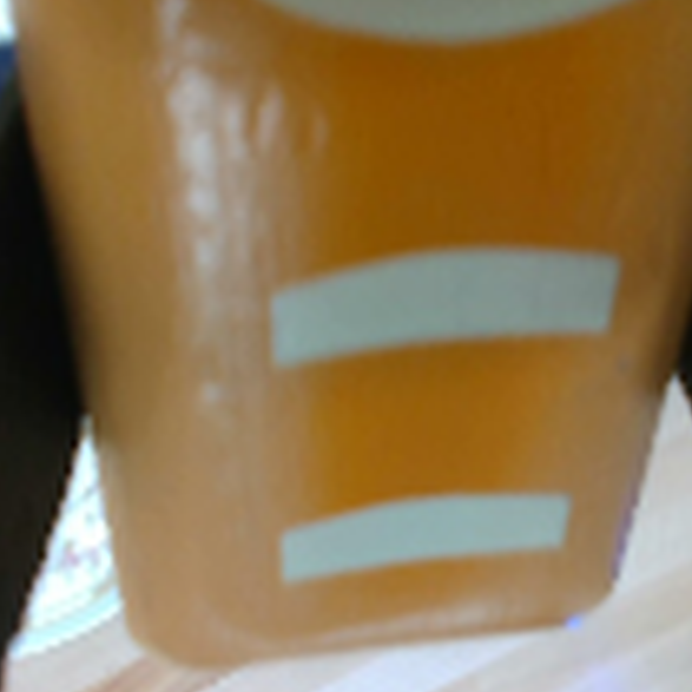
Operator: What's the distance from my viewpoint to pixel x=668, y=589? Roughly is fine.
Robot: 0.43 m
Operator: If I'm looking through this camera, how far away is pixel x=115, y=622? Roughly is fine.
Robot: 0.40 m
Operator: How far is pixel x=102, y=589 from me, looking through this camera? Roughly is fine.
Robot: 0.39 m
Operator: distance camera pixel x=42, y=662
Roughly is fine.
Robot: 0.41 m
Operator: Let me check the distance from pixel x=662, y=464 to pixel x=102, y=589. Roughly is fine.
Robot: 0.27 m
